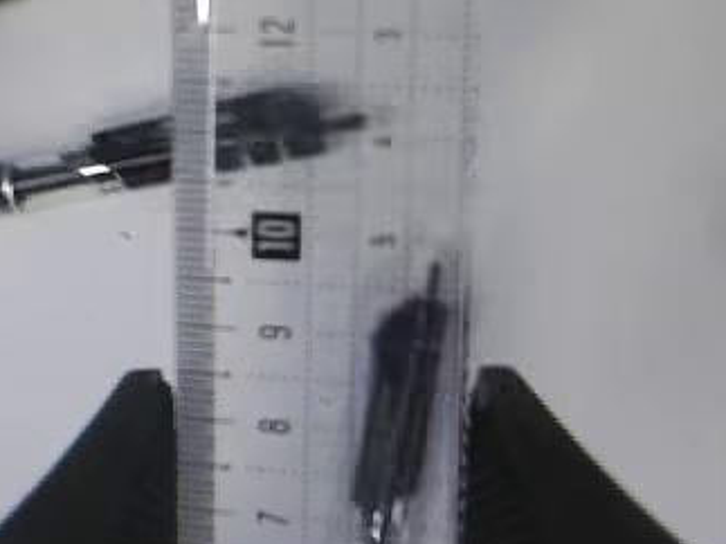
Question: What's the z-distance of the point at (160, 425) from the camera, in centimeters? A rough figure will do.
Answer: 10 cm

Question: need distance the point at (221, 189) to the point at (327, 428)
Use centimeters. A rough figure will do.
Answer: 3 cm

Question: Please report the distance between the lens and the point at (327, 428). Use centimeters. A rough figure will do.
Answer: 13 cm

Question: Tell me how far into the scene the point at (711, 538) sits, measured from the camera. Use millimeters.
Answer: 253 mm

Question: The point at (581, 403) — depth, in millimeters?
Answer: 247 mm

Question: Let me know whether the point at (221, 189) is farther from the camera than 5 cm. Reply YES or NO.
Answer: YES

